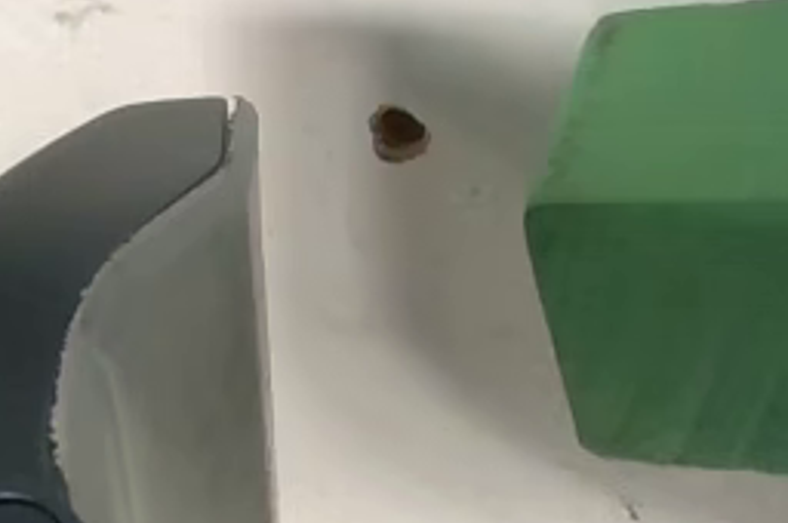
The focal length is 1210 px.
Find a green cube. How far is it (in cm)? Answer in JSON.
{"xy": [740, 201], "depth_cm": 12.0}
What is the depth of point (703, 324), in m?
0.130
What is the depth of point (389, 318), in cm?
20.9
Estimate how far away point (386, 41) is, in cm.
17.3
